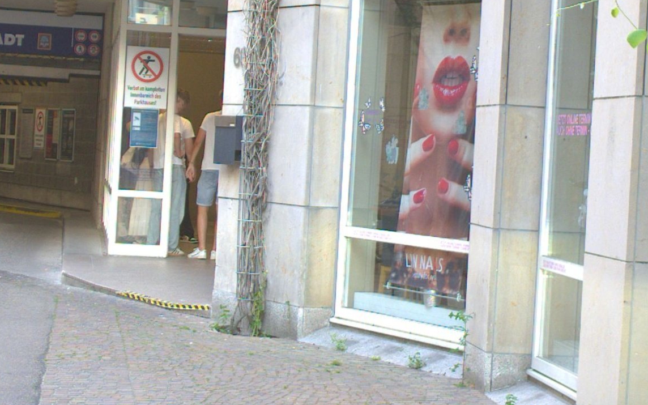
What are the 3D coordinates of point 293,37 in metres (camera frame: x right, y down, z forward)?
(-0.24, -1.26, 14.85)

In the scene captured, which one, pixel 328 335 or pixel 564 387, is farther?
pixel 328 335

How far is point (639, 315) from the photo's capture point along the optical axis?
874 cm

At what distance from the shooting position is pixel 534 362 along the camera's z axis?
11765 millimetres

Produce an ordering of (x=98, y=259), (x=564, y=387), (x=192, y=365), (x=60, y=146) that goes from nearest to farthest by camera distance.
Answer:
(x=564, y=387), (x=192, y=365), (x=98, y=259), (x=60, y=146)

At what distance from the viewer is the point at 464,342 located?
42.9 feet

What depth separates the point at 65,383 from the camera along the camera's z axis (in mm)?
11699

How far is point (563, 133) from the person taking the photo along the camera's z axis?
37.8 ft

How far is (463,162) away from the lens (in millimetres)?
13450

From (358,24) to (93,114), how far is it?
59.2ft

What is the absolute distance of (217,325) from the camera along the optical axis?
15.5m

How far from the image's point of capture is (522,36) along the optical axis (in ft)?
38.3

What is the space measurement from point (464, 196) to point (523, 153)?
65.2 inches

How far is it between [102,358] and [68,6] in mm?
15371

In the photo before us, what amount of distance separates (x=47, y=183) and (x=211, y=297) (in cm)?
1731

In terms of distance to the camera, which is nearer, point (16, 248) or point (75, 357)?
point (75, 357)

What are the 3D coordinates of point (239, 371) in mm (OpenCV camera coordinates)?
(-547, 1089, 12639)

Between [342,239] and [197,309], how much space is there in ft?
7.47

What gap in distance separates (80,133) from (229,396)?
2172 centimetres

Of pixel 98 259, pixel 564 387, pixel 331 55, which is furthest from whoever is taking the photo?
pixel 98 259

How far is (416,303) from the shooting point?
14.0m

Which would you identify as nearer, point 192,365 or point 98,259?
point 192,365

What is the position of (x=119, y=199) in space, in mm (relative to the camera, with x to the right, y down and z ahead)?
(-2759, -34, 26174)
